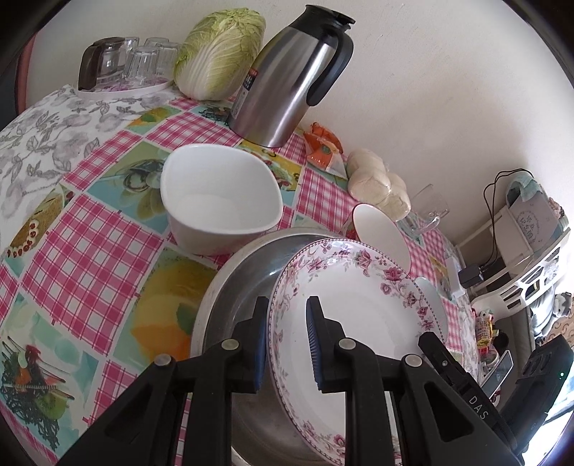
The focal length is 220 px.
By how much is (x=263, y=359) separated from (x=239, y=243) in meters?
0.114

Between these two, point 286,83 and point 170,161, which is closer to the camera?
point 170,161

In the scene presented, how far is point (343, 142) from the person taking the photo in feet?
1.702

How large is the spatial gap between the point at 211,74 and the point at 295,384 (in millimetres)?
439

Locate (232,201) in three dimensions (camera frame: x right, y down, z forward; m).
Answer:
(-0.061, -0.052, 0.245)

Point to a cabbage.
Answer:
(222, 53)

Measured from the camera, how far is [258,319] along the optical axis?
0.094 metres

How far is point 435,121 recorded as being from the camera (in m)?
0.406

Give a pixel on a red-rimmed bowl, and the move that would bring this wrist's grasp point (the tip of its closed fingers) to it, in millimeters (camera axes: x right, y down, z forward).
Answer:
[382,233], offset (142, -53, 173)

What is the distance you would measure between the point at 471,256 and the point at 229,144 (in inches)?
38.84

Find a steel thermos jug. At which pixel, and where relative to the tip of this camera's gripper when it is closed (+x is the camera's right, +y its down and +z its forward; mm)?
(290,79), offset (7, -287, 131)

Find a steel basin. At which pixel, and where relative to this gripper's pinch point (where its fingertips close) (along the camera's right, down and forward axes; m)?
(229, 286), offset (-0.036, -0.009, 0.006)

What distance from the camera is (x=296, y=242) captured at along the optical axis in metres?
0.185

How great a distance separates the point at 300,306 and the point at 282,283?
3.3 cm

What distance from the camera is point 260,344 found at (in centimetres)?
8.1

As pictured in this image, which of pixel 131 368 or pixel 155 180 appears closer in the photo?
pixel 131 368

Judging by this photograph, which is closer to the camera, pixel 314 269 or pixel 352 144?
pixel 314 269

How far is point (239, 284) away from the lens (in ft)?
0.467

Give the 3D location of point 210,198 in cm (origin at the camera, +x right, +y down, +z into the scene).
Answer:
(-8.6, -5.4, 23.6)

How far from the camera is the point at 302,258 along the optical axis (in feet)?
0.479

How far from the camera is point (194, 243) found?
0.556 feet

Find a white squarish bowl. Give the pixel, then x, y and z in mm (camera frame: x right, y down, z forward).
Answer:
(219, 204), at (-76, -47, 238)
